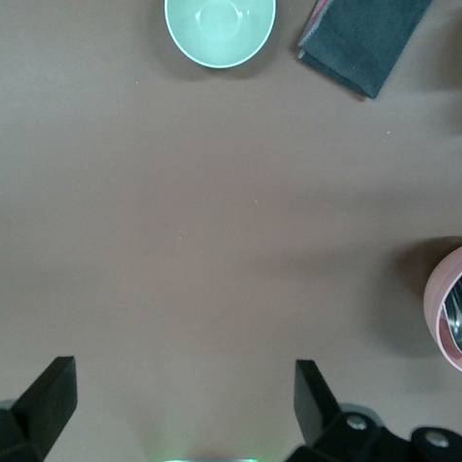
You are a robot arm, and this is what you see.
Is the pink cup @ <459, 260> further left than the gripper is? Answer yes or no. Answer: no
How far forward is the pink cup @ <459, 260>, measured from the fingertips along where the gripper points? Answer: 11.9 inches
